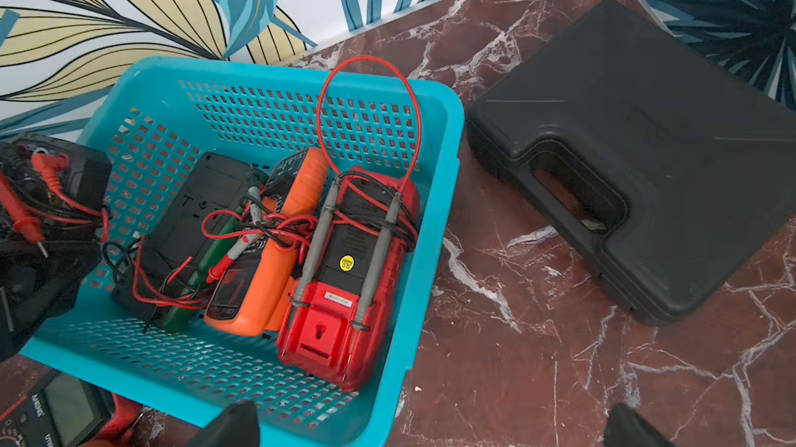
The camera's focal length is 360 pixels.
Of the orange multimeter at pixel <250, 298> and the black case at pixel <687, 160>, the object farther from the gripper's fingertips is the black case.
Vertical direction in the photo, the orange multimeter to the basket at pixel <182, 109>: up.
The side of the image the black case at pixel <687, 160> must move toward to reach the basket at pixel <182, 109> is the left.
